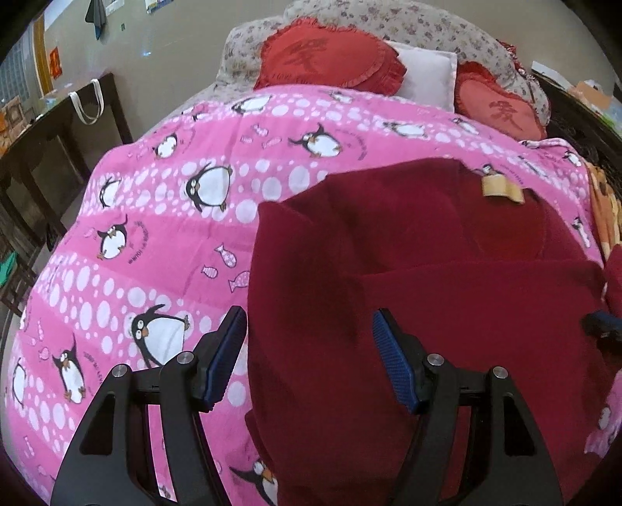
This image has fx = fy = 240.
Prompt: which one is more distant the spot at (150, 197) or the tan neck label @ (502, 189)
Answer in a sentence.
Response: Ranking the spot at (150, 197) and the tan neck label @ (502, 189) by depth, the farther comes out as the spot at (150, 197).

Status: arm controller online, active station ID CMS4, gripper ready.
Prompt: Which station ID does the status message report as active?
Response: The active station ID is CMS4.

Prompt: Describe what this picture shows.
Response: Black gripper jaws reach over a bed with a dark red sweater laid on a pink penguin-print blanket, with red and white pillows behind it.

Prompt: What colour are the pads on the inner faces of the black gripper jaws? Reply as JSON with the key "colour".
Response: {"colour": "blue"}

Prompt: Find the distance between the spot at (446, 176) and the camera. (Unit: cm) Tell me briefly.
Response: The depth of the spot at (446, 176) is 16.7 centimeters.

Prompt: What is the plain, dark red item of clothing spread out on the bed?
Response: A sweater

